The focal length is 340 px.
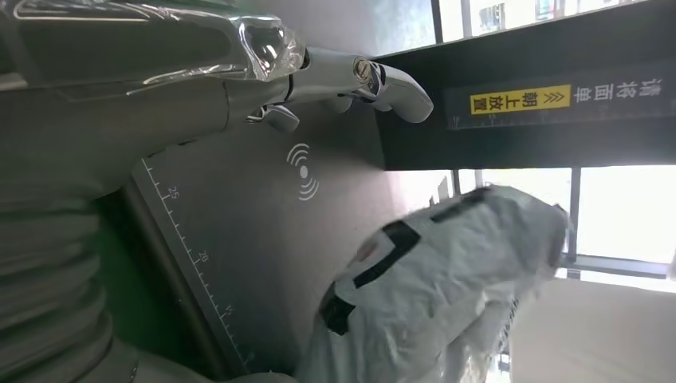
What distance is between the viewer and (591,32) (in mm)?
310

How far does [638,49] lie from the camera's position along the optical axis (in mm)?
299

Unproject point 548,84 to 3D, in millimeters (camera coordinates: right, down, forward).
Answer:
(210, -111, 342)

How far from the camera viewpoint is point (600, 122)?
0.335 metres

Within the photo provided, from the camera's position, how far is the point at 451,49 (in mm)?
373

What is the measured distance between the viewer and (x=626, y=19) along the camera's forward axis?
0.296 meters

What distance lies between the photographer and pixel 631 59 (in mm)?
304

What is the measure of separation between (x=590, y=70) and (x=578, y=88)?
0.018 meters

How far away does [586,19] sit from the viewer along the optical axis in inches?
12.16

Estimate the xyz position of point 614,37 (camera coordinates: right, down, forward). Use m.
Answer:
(0.246, -0.140, 0.304)

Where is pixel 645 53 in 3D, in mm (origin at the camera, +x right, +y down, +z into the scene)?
(268, -124, 298)

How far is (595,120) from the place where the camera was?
33.7 centimetres

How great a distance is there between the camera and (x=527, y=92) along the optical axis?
0.355m
